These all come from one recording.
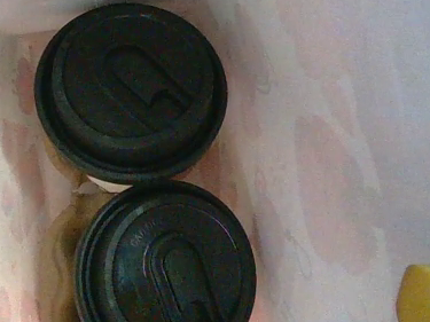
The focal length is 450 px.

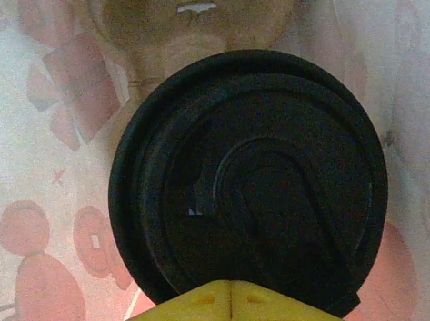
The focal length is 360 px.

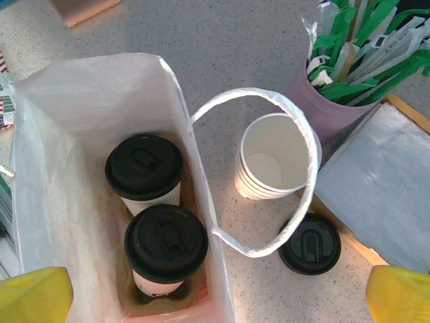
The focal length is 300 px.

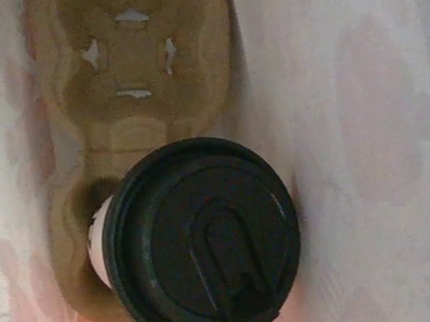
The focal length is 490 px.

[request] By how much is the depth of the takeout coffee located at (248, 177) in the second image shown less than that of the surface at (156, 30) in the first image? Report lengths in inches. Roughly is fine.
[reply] 4 in
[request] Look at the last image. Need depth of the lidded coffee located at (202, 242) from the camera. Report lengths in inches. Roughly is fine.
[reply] 7 in
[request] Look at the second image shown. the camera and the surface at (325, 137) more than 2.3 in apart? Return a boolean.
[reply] true
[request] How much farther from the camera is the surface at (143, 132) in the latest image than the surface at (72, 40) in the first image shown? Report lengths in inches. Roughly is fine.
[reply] 4 in
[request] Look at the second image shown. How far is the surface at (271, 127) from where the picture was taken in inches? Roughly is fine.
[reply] 4 in
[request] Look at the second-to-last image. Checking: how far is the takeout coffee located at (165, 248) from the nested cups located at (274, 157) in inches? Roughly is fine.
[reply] 8 in
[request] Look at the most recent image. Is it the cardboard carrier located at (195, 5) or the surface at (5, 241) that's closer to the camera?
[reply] the surface at (5, 241)
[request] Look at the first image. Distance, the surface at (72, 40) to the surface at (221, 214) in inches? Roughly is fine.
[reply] 4 in
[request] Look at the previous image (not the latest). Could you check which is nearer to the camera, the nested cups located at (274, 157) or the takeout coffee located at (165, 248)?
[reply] the takeout coffee
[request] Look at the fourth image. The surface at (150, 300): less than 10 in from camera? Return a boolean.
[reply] true
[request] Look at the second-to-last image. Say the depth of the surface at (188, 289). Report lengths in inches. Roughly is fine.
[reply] 15 in
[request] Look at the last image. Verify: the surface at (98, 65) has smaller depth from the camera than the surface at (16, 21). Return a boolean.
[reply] false
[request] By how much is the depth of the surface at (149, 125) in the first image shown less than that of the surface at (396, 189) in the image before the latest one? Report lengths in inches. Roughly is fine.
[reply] 10 in
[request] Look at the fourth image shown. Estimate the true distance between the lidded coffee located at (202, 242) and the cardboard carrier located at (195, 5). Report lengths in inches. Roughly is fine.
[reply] 6 in
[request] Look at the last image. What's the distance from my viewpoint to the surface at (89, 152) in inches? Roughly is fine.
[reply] 11 in
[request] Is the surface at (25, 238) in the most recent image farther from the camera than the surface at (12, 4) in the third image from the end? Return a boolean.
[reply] true
